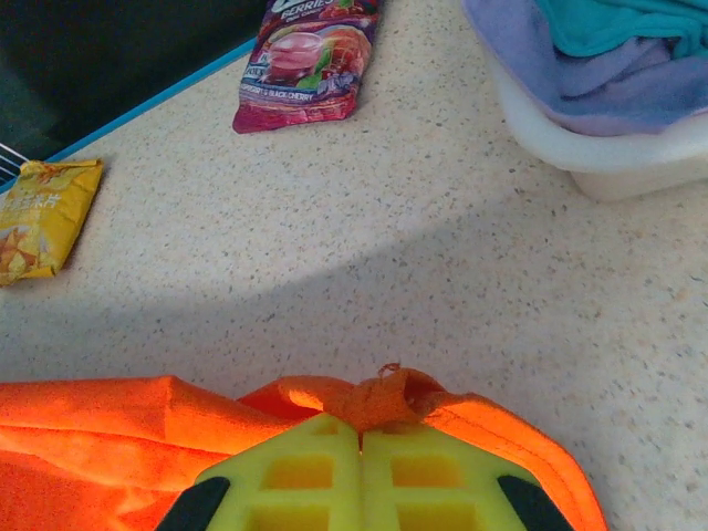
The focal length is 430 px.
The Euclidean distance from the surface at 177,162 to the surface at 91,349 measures 18.6 cm.
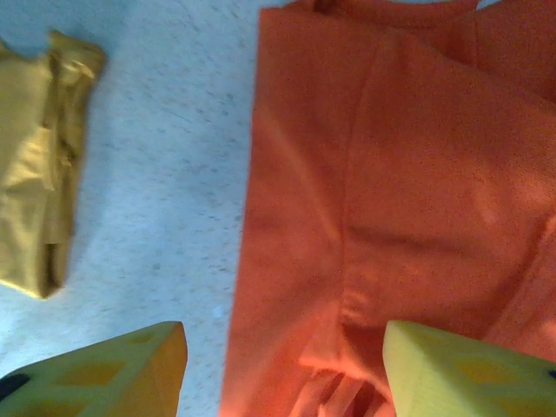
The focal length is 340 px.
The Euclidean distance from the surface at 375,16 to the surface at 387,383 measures 19.1 cm.
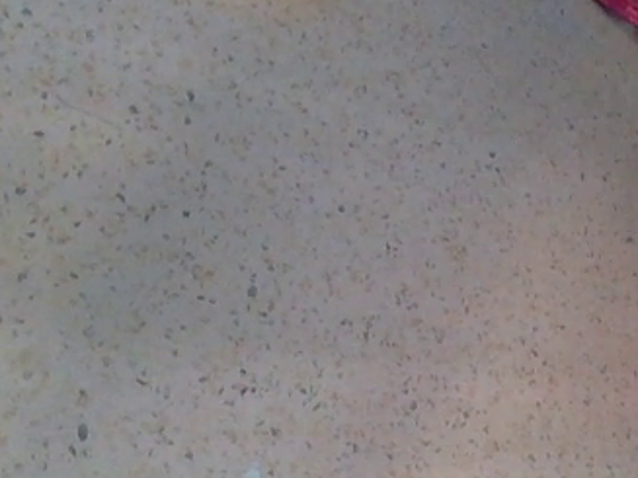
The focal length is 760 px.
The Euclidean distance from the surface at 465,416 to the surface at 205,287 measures 13.1 cm.
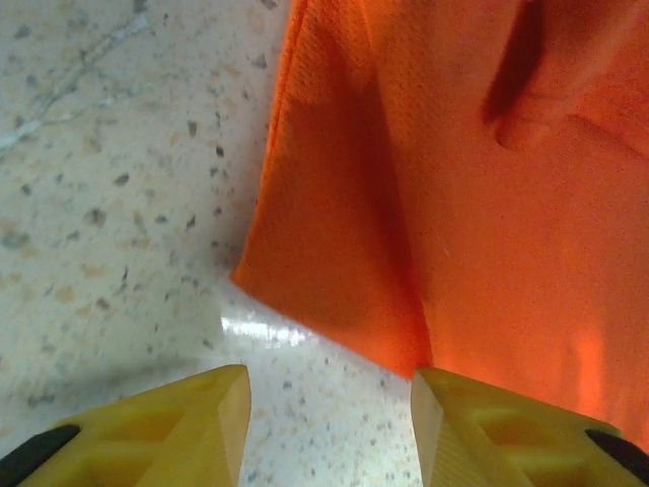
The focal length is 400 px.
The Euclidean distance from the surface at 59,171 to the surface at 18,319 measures 3.2 cm.
